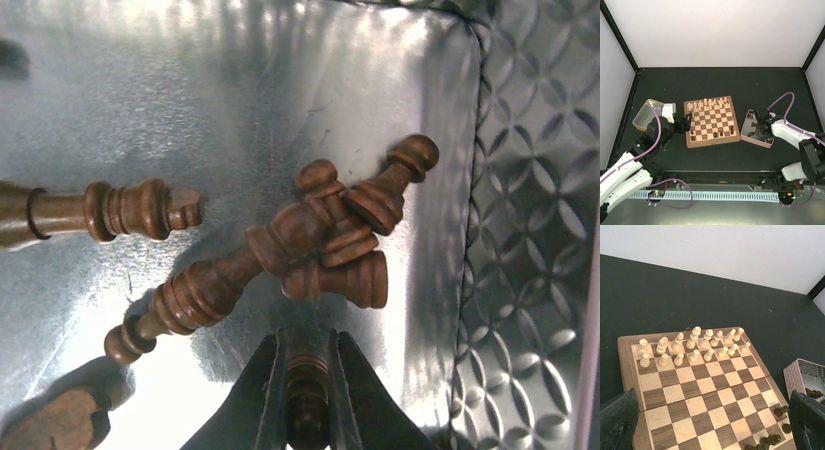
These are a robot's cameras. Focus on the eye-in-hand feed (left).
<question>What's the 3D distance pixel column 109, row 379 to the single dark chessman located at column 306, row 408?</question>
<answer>approx. 6.3 centimetres</answer>
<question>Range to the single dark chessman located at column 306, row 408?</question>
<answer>approx. 7.9 centimetres</answer>
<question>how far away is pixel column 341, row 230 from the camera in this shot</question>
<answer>approx. 9.2 centimetres</answer>
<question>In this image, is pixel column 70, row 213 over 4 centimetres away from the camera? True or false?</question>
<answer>true</answer>
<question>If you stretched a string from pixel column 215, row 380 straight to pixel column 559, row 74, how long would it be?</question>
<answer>approx. 11.7 centimetres</answer>
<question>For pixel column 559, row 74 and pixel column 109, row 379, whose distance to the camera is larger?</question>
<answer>pixel column 109, row 379</answer>
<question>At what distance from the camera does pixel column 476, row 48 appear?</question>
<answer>approx. 10.5 centimetres</answer>
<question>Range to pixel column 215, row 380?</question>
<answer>approx. 11.0 centimetres</answer>
